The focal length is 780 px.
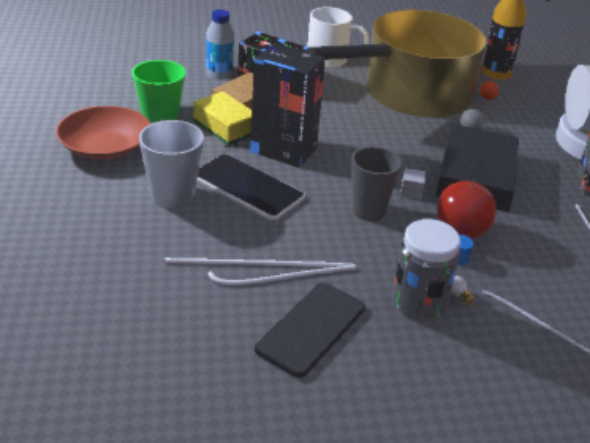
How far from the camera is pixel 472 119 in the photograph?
4.196ft

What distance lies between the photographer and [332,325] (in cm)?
92.6

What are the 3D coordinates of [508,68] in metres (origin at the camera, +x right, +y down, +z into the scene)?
(0.408, -0.291, 1.459)

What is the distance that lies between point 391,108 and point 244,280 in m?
0.513

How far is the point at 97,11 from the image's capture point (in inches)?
62.26

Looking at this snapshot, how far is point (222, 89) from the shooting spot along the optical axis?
1.318 m

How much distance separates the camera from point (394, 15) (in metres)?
1.406

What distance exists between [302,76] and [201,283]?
1.073 ft

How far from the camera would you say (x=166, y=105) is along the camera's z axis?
48.78 inches

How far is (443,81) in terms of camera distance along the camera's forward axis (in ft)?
4.243

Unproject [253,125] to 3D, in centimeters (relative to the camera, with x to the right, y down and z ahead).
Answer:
(-6.1, -14.5, 118.3)

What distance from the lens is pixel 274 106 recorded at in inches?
45.13
